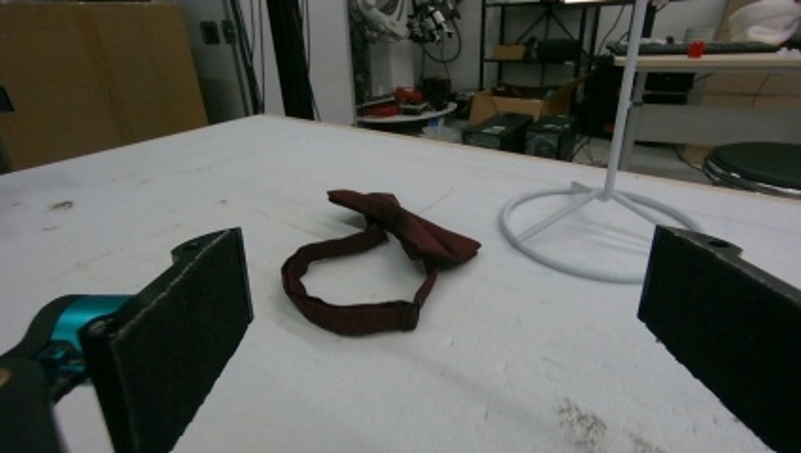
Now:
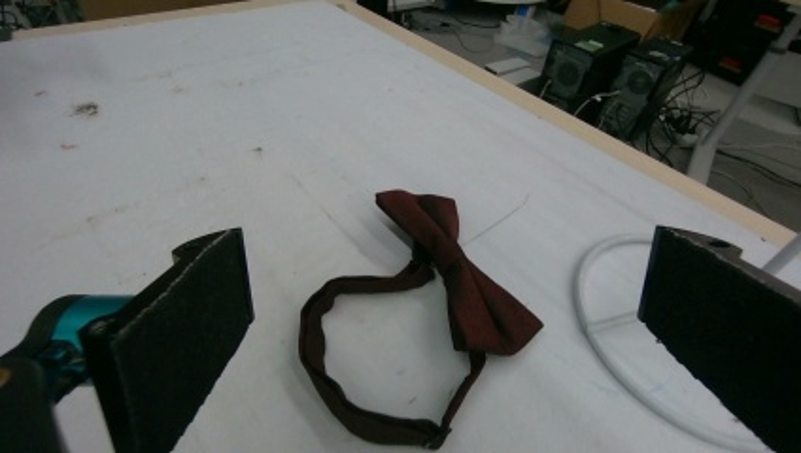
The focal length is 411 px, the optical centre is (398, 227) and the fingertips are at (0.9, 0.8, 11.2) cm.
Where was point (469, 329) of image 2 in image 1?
[418, 243]
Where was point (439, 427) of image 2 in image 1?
[411, 302]
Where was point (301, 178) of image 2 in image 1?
[263, 210]
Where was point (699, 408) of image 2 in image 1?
[616, 268]
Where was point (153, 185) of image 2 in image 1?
[134, 236]
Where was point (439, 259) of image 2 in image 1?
[388, 221]
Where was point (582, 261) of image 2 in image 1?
[503, 210]
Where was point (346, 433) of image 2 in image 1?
[336, 336]
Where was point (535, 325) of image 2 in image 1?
[474, 245]
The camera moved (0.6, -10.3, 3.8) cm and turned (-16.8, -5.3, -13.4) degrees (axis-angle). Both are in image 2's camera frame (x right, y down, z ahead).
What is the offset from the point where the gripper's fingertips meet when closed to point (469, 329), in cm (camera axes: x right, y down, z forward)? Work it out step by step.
Same point in image 1: (418, 243)
Lens distortion: small
With the camera's turn undone = (418, 243) rotated by (16.8, 5.3, 13.4) degrees = (468, 130)
Disparity in y = 130 - 329 = -199 px
Pixels from centre = 130 - 227 = -97 px
Depth = (focal length * move down - pixels from centre * move ahead) / disparity = (411 * (-10.3) - (-97) * 3.8) / (-199) = (-4233.3 - (-368.6)) / (-199) = -3864.7 / (-199) = 19.4 cm
Right of the camera = (x - centre x) * depth / focal length = (469 - 398) * 19.4 / 411 = 3.4 cm
Down from the camera = (y - centre y) * depth / focal length = (329 - 227) * 19.4 / 411 = 4.8 cm
Offset = (right, down, depth) - fingertips = (3.4, 4.8, 19.4) - (0.9, 0.8, 11.2) = (2.5, 4.0, 8.2) cm
Between the fingers? no
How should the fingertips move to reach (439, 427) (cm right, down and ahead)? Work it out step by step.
Same point in image 1: (411, 302)
Lens distortion: small
With the camera's turn undone = (411, 302) rotated by (16.8, 5.3, 13.4) degrees = (445, 187)
Disparity in y = 187 - 427 = -240 px
Pixels from centre = 187 - 227 = -40 px
Depth = (focal length * move down - pixels from centre * move ahead) / disparity = (411 * (-10.3) - (-40) * 3.8) / (-240) = (-4233.3 - (-152)) / (-240) = -4081.3 / (-240) = 17.0 cm
Right of the camera = (x - centre x) * depth / focal length = (439 - 398) * 17.0 / 411 = 1.7 cm
Down from the camera = (y - centre y) * depth / focal length = (427 - 227) * 17.0 / 411 = 8.3 cm
Offset = (right, down, depth) - fingertips = (1.7, 8.3, 17.0) - (0.9, 0.8, 11.2) = (0.8, 7.5, 5.8) cm
Between the fingers? no
